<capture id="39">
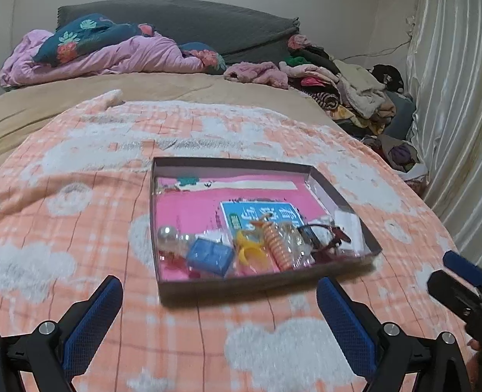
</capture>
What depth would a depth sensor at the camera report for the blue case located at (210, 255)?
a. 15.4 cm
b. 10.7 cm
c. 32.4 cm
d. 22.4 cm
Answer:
d. 22.4 cm
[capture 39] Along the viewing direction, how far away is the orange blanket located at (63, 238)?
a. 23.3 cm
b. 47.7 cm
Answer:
a. 23.3 cm
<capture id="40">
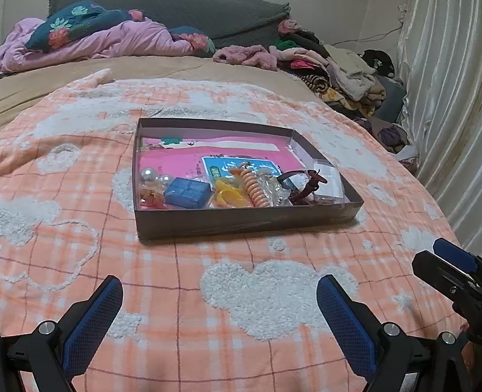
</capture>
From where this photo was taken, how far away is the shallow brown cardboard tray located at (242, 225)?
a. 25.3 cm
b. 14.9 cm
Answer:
a. 25.3 cm
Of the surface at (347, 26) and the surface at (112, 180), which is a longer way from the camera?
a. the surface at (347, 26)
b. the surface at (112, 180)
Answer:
a. the surface at (347, 26)
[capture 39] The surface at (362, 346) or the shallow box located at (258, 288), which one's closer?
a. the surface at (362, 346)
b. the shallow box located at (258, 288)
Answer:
a. the surface at (362, 346)
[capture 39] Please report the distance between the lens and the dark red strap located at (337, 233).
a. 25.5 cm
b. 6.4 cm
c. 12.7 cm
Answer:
a. 25.5 cm
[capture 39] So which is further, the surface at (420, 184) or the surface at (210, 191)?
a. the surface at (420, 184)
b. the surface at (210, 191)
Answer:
a. the surface at (420, 184)
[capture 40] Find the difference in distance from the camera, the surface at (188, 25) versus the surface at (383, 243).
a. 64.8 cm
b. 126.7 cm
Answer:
b. 126.7 cm
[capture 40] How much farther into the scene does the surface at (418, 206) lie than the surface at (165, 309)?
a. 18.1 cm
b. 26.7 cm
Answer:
b. 26.7 cm
